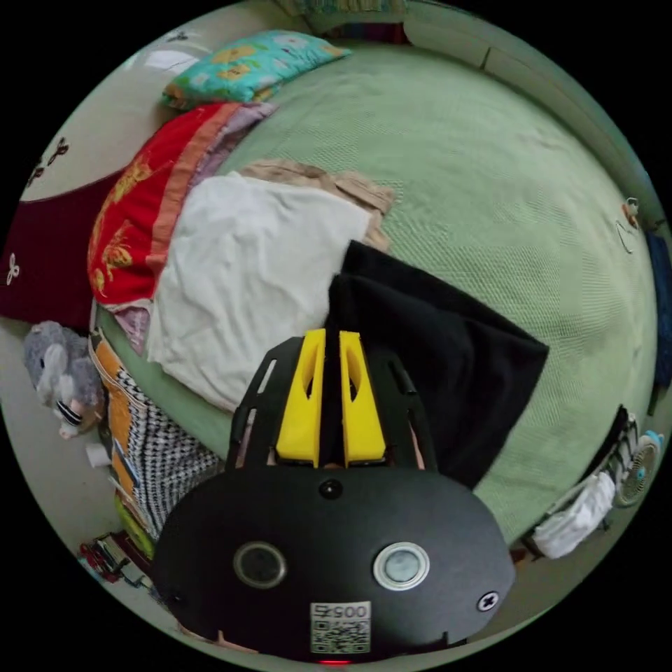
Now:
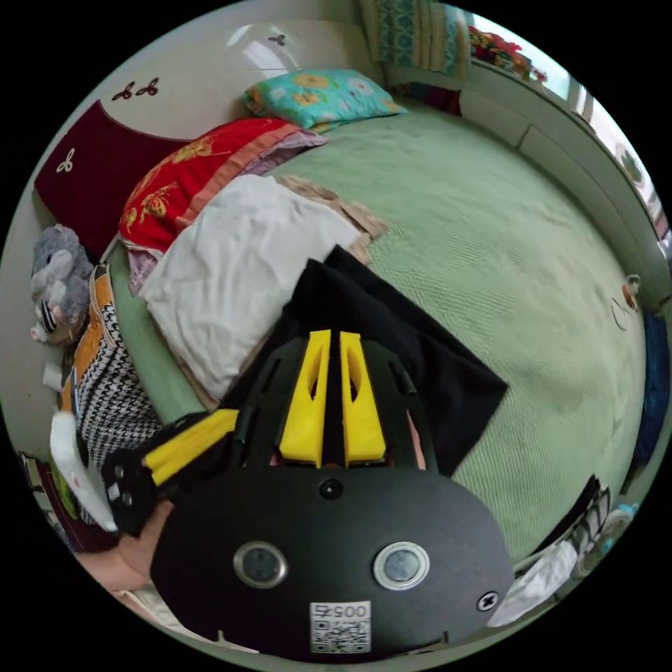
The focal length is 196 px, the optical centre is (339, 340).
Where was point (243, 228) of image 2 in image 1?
[228, 250]
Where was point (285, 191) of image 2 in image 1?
[257, 184]
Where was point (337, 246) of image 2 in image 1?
[353, 241]
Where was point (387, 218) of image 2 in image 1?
[390, 183]
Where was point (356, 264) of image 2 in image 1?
[380, 257]
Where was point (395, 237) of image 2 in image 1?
[407, 205]
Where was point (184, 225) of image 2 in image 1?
[158, 264]
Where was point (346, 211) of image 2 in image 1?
[342, 188]
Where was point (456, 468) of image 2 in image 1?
[508, 432]
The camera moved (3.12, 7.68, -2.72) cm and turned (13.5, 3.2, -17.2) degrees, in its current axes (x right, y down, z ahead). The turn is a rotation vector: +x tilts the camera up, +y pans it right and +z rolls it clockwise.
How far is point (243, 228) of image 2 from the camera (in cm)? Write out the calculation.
In image 1: (228, 250)
Lens distortion: too large to triangulate
Depth by eye ≈ 26.7 cm
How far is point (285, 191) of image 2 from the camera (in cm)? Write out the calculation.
In image 1: (257, 184)
Lens distortion: too large to triangulate
Depth by eye ≈ 29.9 cm
